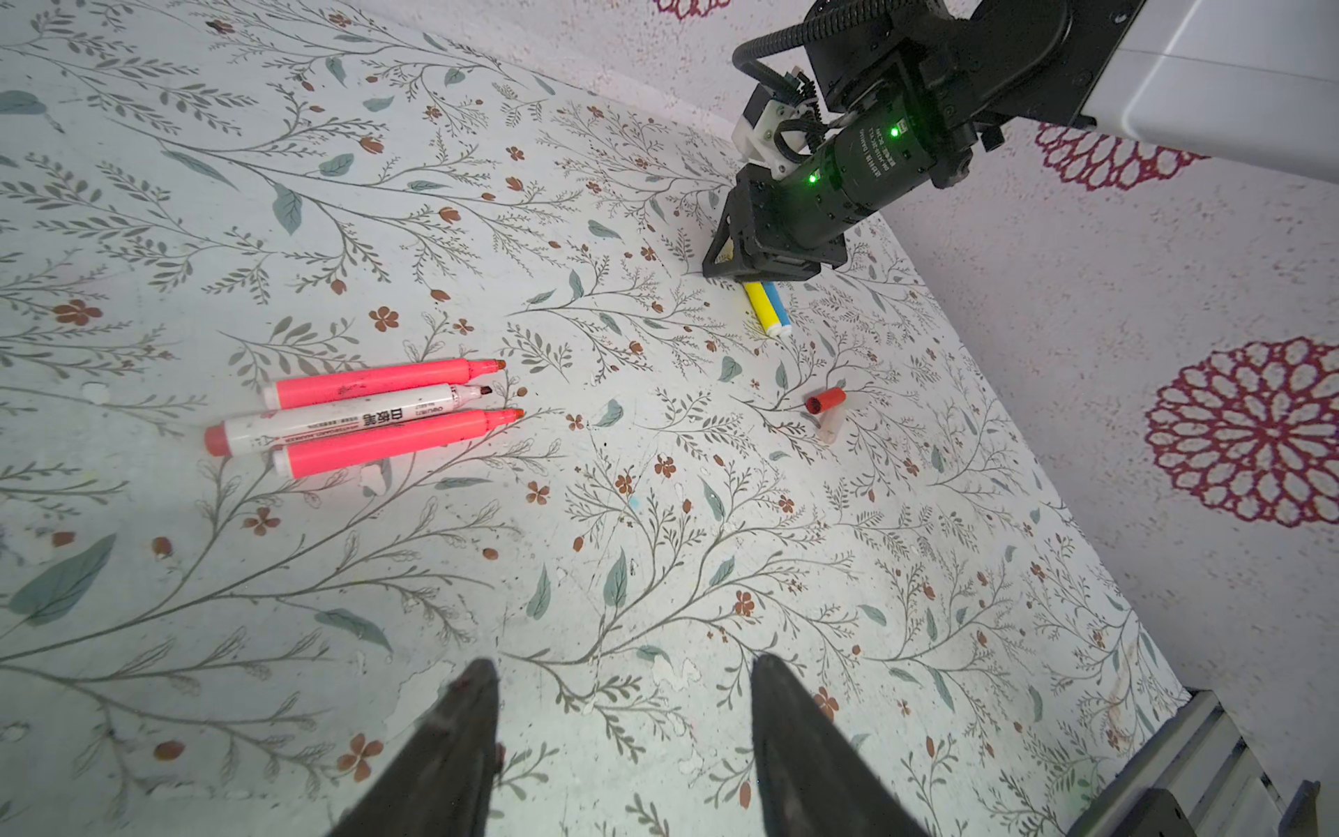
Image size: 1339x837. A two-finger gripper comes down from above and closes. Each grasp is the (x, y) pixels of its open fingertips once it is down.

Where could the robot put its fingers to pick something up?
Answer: [[802, 416], [851, 411]]

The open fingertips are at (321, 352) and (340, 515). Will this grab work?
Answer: Yes

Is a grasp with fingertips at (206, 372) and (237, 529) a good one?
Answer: No

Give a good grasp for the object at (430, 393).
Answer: [[370, 361], [402, 478]]

